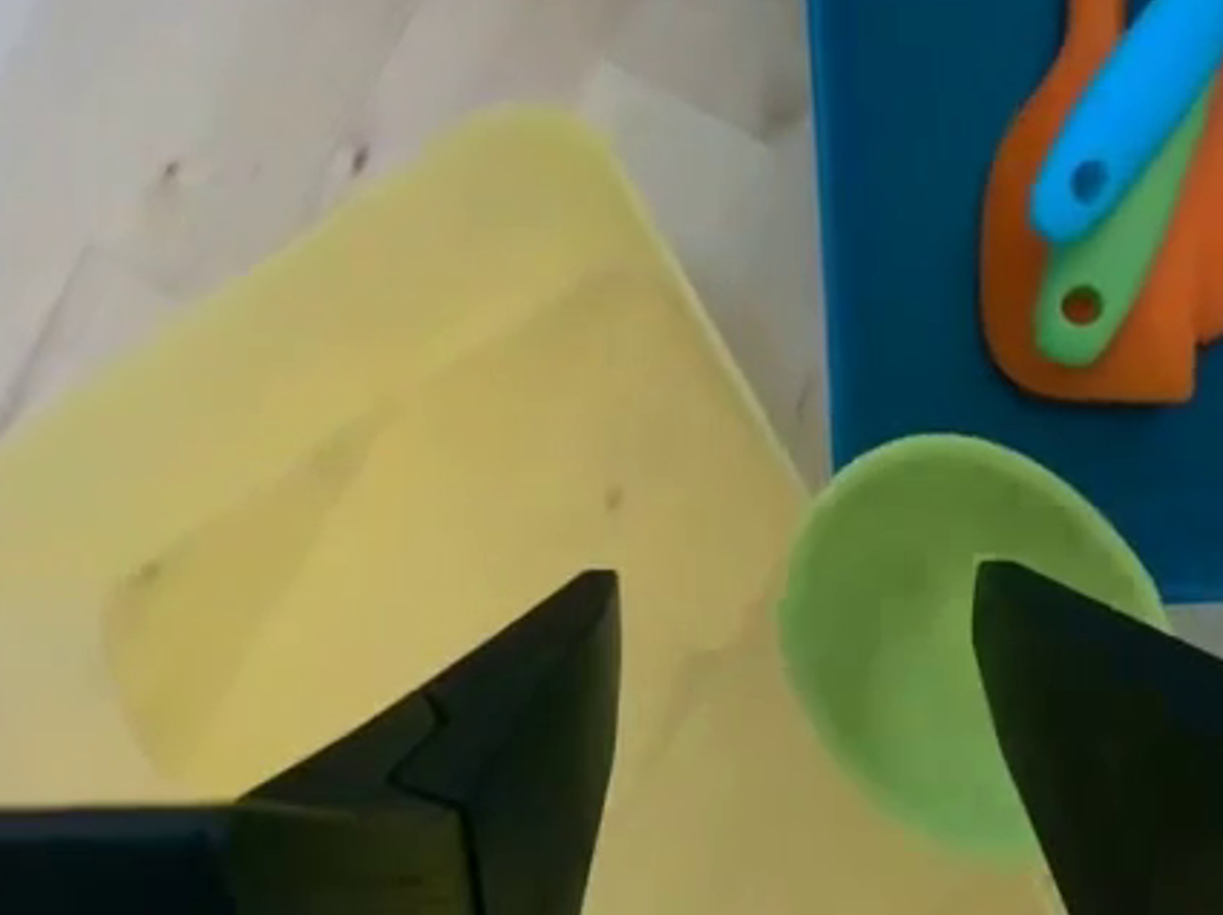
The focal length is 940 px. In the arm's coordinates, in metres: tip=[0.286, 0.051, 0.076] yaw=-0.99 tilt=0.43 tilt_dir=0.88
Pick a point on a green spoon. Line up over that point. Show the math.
Green spoon: pixel (956, 631)
Going straight down, the gripper lands at: (790, 596)
Offset right in the image: about 0.021 m
Offset up in the image: about -0.007 m
Image right, in the arm's axes = (cos(yaw), sin(yaw)) = (cos(-0.99), sin(-0.99)) = (0.549, -0.836)
Image up, in the arm's axes = (-sin(yaw), cos(yaw)) = (0.836, 0.549)
Move = offset right * image right + offset up * image up = 0.021 * (0.549, -0.836) + (-0.007) * (0.836, 0.549) = (0.006, -0.021) m
Target = tip + move = (0.286, 0.051) + (0.006, -0.021) = (0.292, 0.030) m
Length of the move = sqrt(0.006^2 + (-0.021)^2) = 0.022 m
Already lined up (within 0.02 m)? 0.022 >= 0.02, so no
